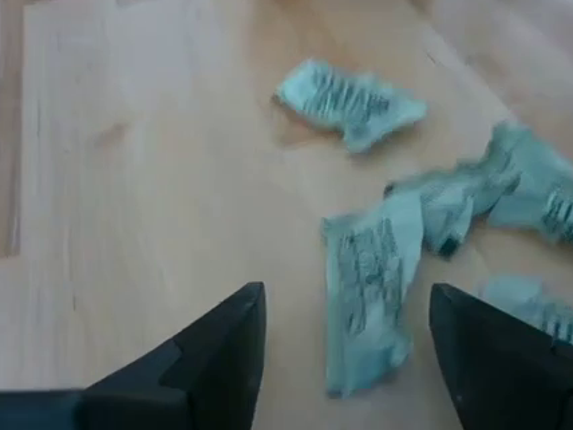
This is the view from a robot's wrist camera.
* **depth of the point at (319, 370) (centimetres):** 11
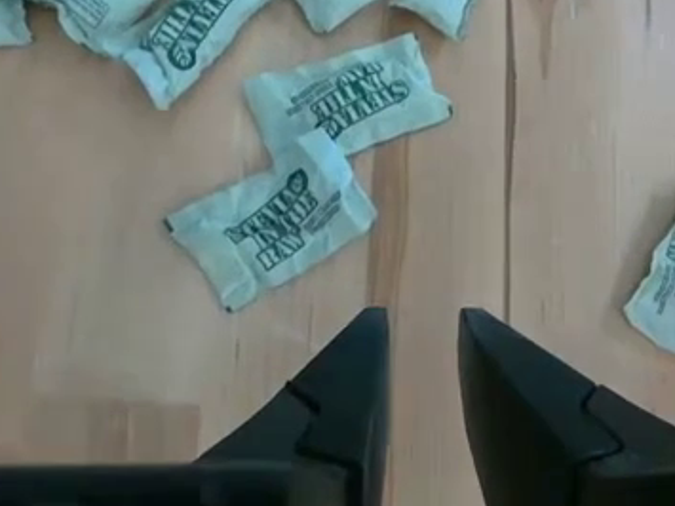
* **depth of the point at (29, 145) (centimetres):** 18
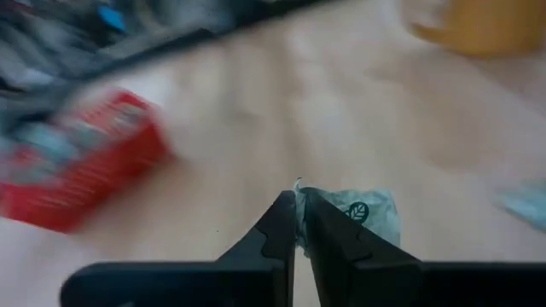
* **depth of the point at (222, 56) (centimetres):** 45
